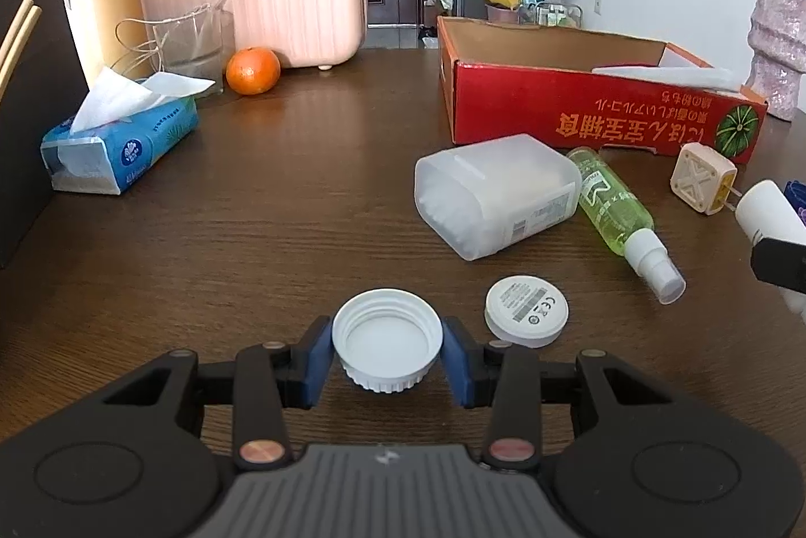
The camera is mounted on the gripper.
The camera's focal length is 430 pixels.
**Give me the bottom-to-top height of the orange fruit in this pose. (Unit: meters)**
0.052 metres

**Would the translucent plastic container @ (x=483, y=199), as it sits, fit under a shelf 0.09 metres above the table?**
yep

